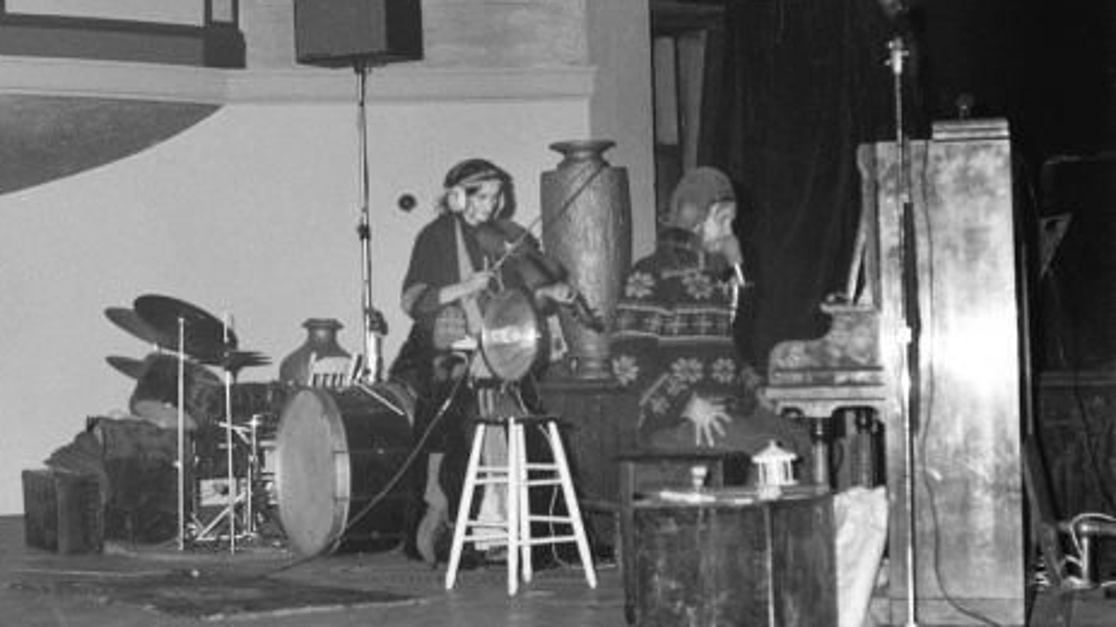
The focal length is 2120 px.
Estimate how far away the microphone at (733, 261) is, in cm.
717.2
